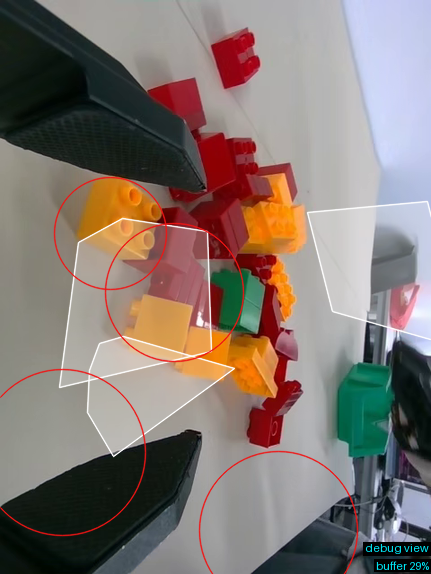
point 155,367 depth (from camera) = 215 mm
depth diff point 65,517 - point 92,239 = -98 mm
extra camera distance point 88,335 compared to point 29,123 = 109 mm
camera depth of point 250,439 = 318 mm
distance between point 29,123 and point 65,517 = 73 mm
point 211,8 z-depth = 257 mm
